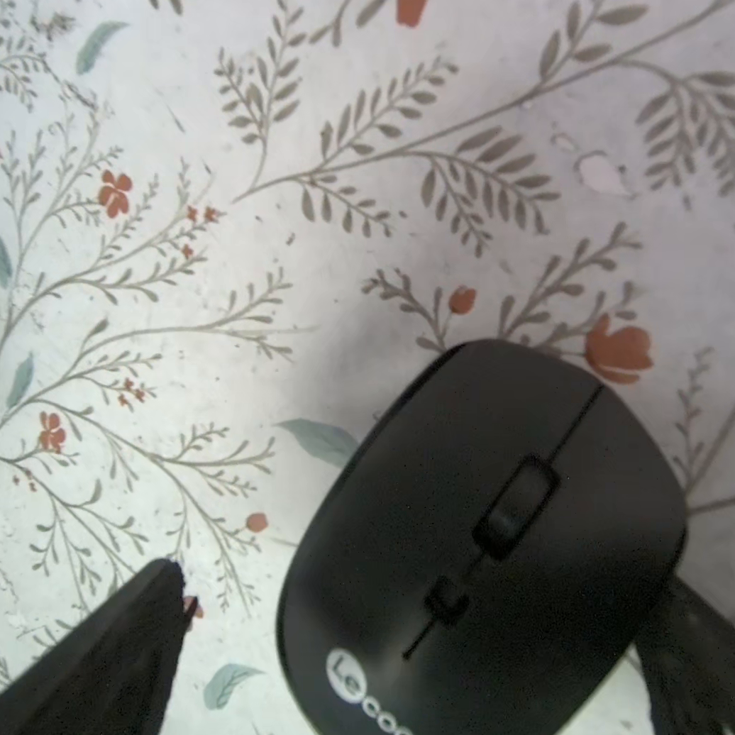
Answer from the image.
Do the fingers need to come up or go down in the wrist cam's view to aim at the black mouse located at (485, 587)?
up
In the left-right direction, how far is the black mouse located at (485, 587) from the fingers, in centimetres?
right 1.3 centimeters
